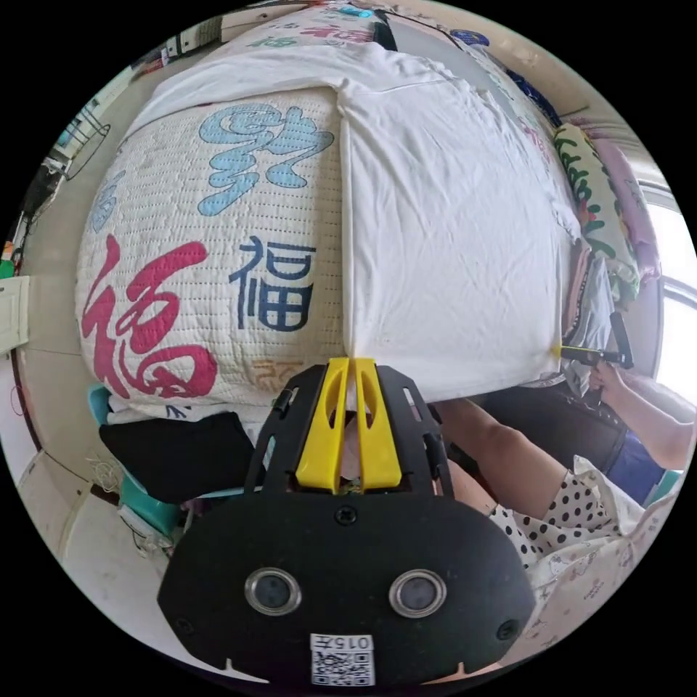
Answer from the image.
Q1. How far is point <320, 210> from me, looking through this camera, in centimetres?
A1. 20.8 centimetres

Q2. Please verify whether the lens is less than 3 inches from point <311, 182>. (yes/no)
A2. no

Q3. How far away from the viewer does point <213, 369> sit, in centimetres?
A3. 22.1 centimetres

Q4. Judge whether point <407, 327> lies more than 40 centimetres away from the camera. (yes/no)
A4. no

